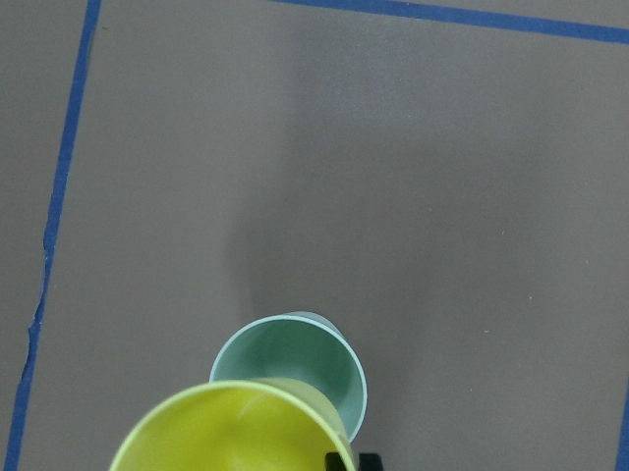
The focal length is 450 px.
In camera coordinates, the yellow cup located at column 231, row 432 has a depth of 8.0 inches.
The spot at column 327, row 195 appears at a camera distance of 12.3 inches.
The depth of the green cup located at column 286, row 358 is 11.7 inches.
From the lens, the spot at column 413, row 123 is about 12.2 inches away.
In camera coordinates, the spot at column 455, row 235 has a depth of 12.0 inches.
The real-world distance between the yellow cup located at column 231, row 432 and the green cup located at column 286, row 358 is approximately 3.8 inches.
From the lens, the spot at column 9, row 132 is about 12.8 inches away.
